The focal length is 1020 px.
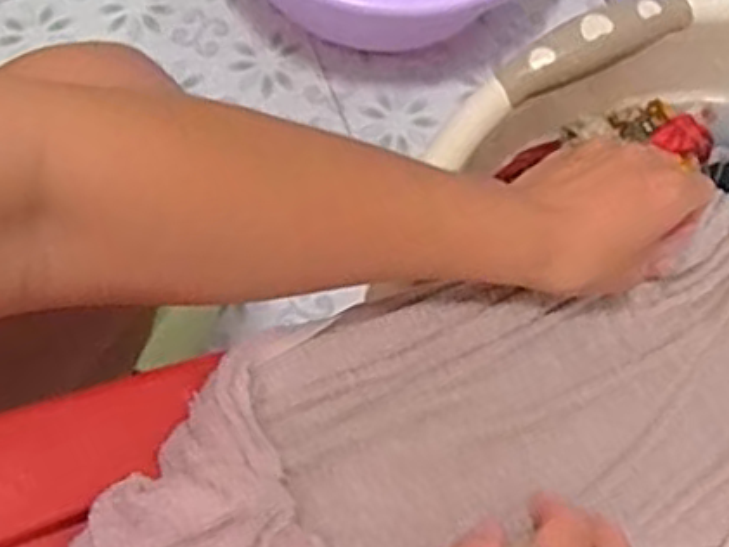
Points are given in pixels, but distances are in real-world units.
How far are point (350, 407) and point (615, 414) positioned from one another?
0.143m

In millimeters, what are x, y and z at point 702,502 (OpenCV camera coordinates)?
(163, 111, 495)

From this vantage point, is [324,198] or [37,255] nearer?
[37,255]

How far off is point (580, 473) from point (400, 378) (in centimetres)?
9.8

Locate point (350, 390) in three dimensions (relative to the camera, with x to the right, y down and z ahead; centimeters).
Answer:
(-0.6, 4.9, 42.8)

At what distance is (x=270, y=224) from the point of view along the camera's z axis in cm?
35.4

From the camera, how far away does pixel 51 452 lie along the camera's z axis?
376 millimetres

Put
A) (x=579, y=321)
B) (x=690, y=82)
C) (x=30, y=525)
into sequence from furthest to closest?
1. (x=690, y=82)
2. (x=579, y=321)
3. (x=30, y=525)

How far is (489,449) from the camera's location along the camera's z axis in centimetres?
45.1

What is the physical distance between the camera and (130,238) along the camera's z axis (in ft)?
1.080

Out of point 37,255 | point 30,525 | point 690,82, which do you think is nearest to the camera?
point 37,255

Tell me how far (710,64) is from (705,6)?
4.1 centimetres

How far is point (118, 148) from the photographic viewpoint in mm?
325

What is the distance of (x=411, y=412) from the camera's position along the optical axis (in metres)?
0.439

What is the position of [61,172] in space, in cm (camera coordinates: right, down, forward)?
(-9.4, -3.1, 31.6)

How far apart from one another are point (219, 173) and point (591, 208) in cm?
19.6

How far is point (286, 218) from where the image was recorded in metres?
0.358

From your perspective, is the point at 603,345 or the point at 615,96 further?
the point at 615,96

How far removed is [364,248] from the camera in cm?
38.7

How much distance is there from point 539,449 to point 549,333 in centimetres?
6.0

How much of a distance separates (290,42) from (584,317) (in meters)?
0.596

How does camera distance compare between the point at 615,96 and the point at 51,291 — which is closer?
the point at 51,291

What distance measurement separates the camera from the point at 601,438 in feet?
1.582
